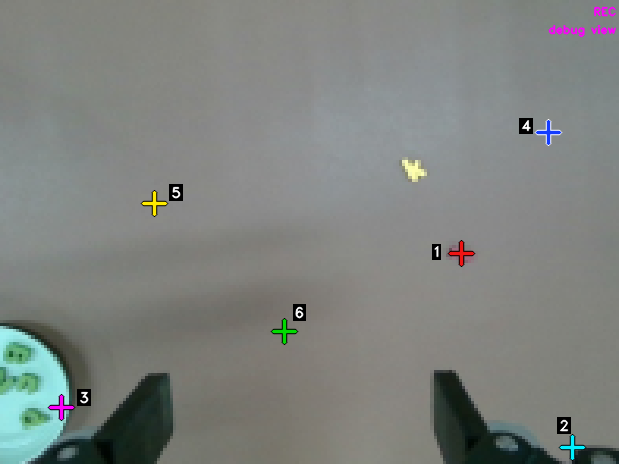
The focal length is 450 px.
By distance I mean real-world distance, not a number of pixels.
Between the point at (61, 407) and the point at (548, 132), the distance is 77.5 centimetres.
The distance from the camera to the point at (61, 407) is 63.1 centimetres.
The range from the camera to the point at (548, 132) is 59.9 centimetres.
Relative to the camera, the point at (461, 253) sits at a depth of 61.5 centimetres.
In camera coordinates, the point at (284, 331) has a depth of 63.6 centimetres.
